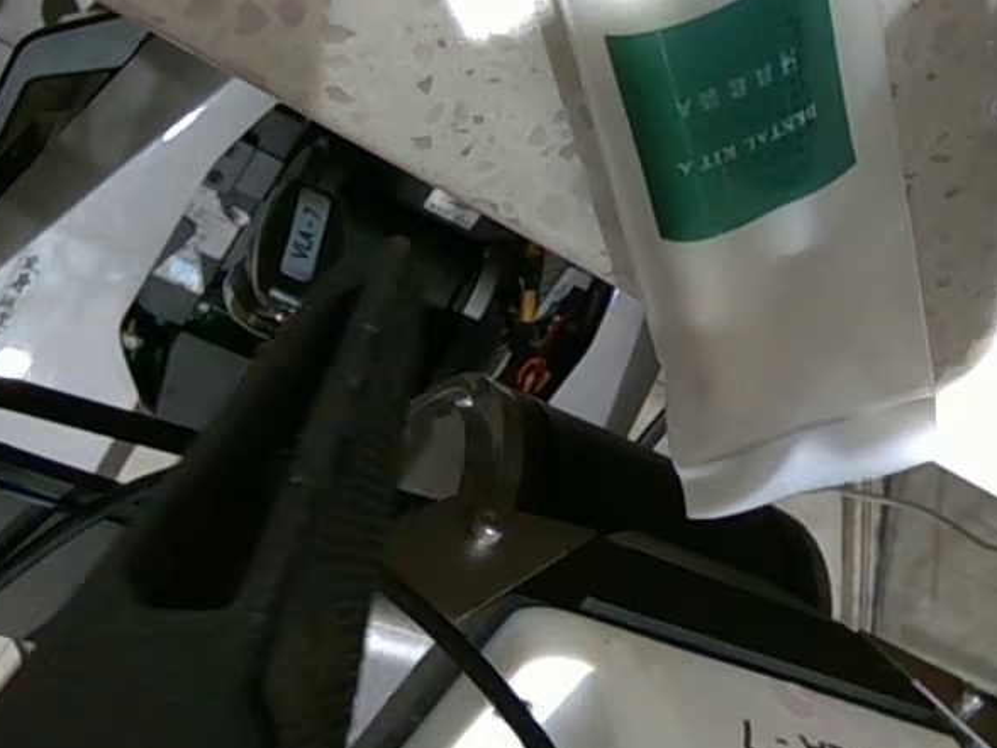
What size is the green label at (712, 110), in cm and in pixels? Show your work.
Real size ≈ 2.6 cm
Edge pixels: (633, 133), (840, 74)
Size in pixels = sqrt((840 - 633)^2 + (133 - 74)^2) = 215 px
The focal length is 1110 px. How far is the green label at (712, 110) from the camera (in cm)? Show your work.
Depth = focal length * real size / size in pixels = 1110 * 2.6 / 215 = 13.4 cm
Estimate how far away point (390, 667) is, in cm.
27.7
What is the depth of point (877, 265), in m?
0.15
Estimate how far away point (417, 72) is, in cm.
13.0
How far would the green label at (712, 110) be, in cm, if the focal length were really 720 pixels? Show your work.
Depth = focal length * real size / size in pixels = 720 * 2.6 / 215 = 8.7 cm
